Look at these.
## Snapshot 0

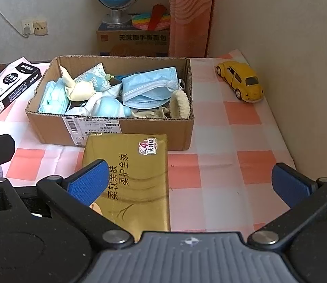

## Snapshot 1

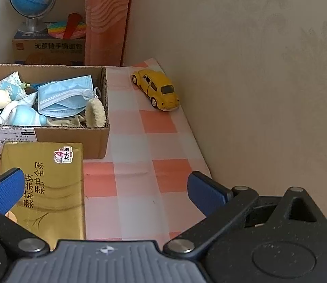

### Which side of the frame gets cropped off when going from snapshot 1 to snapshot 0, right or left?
right

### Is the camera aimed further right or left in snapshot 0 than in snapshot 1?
left

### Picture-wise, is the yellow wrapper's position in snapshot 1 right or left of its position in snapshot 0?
left

